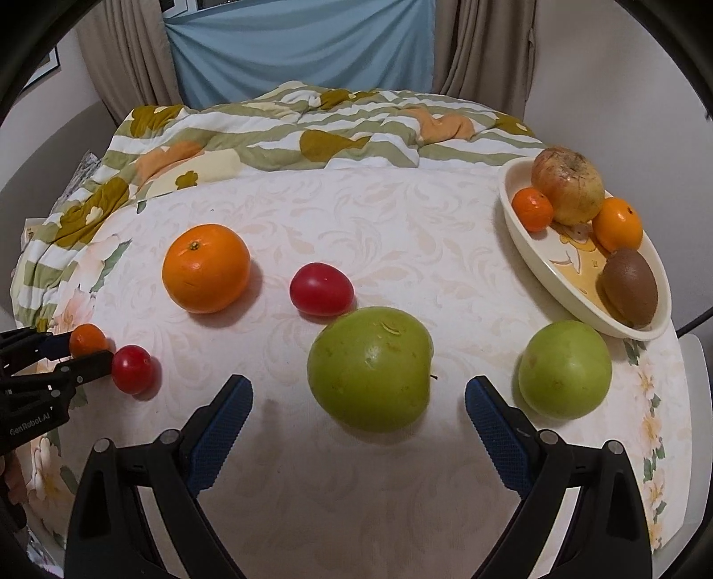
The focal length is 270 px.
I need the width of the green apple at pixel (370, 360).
roughly 47 millimeters

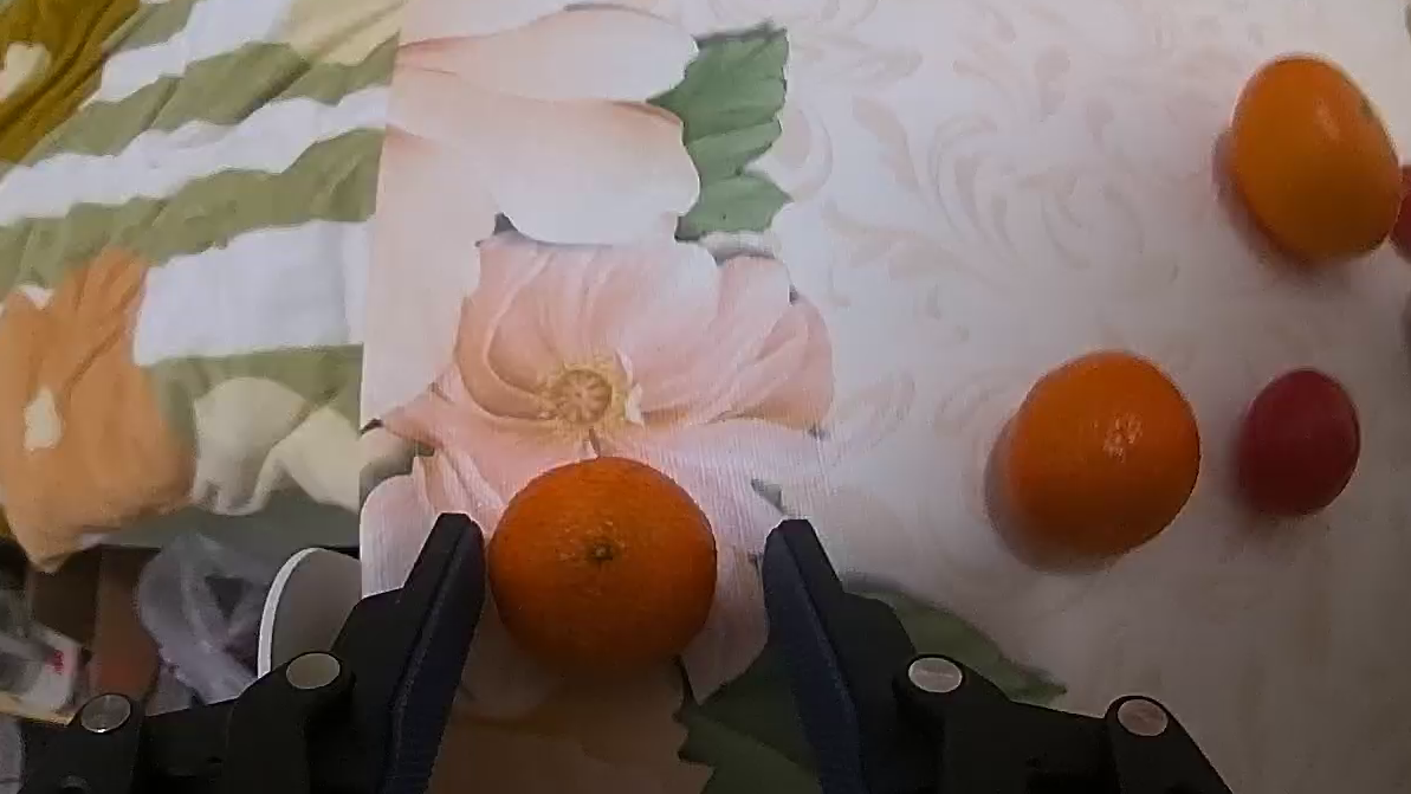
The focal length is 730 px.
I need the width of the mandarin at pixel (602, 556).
roughly 35 millimeters

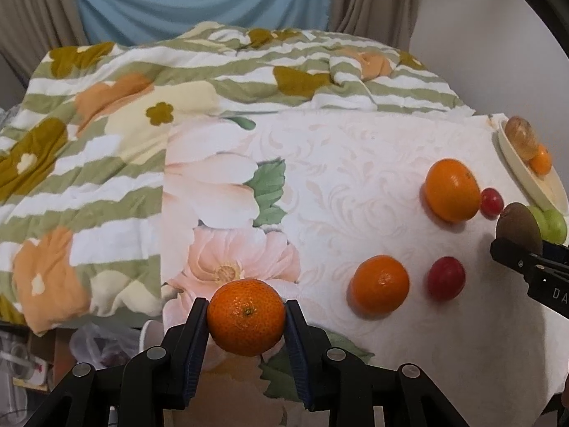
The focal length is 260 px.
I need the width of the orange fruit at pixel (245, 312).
roughly 32 millimeters

